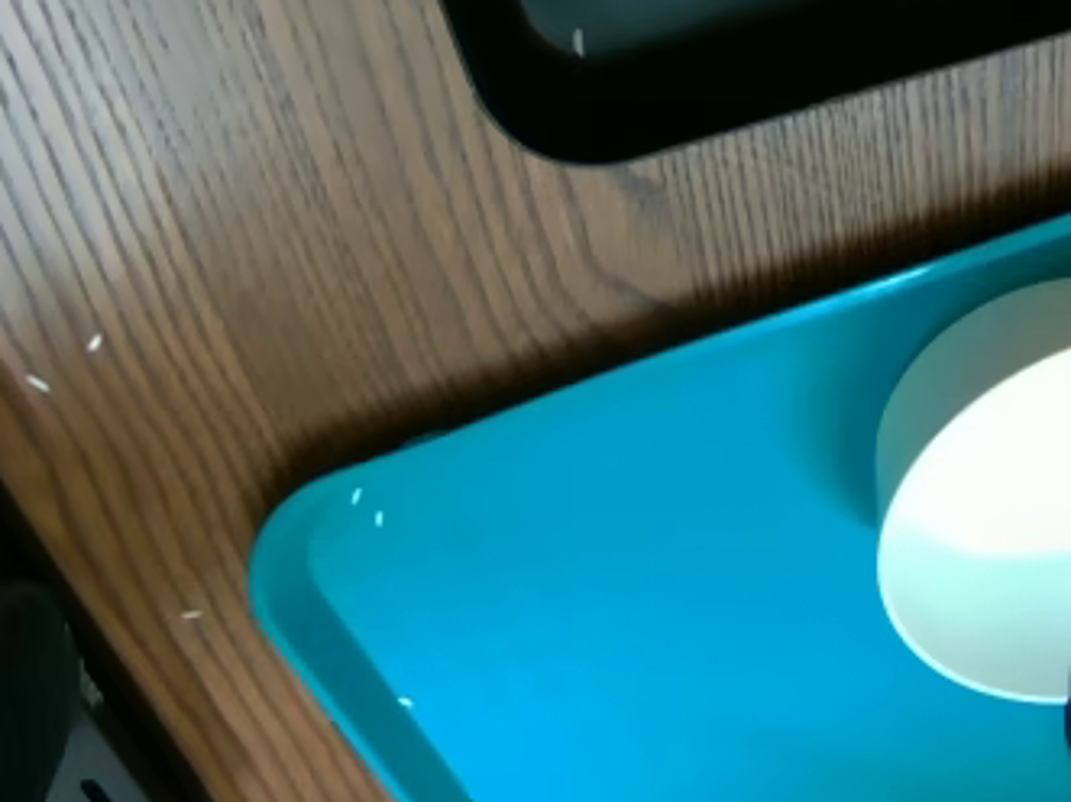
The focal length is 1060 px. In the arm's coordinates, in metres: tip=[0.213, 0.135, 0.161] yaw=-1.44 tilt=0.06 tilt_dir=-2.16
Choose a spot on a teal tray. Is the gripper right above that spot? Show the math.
Teal tray: at (567, 606)
Spot straight below the gripper: (544, 103)
Error right in the image ≈ 0.007 m
Error up in the image ≈ -0.173 m
Image right, in the arm's axes = (cos(yaw), sin(yaw)) = (cos(-1.44), sin(-1.44)) = (0.130, -0.991)
Image up, in the arm's axes = (-sin(yaw), cos(yaw)) = (0.991, 0.130)
Move = error right × image right + error up × image up = 0.007 × (0.130, -0.991) + (-0.173) × (0.991, 0.130) = (-0.171, -0.029) m
Goal = tip + move = (0.213, 0.135) + (-0.171, -0.029) = (0.042, 0.106) m
Distance to move = √((-0.171)² + (-0.029)²) = 0.173 m
Lined up (within 0.02 m)? 0.173 ≥ 0.02, so no
